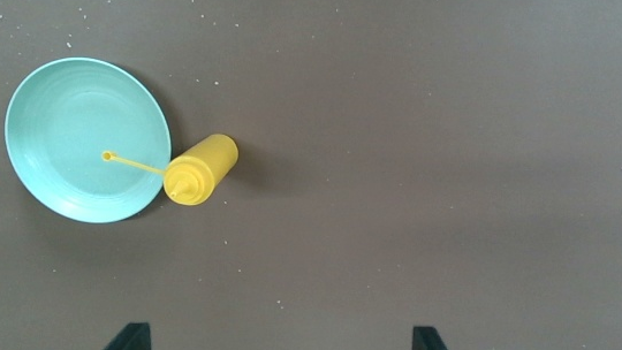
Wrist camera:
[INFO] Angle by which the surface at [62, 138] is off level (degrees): 2
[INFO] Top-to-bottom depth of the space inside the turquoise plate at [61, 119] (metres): 0.02
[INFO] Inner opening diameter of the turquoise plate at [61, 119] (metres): 0.19
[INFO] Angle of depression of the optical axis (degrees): 76
